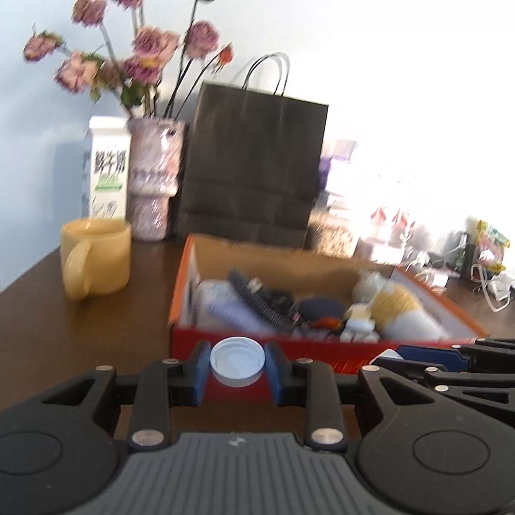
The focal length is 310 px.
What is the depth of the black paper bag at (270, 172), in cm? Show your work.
True size ≈ 25.8 cm
Endpoints: (185, 158), (319, 180)
Size in the image = √((319 − 185)² + (180 − 158)²) = 136 px
Depth = focal length × true size ÷ size in the image = 310 × 25.8 ÷ 136 = 58.8 cm
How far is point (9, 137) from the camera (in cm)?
56.6
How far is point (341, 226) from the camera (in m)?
0.601
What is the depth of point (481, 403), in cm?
9.2
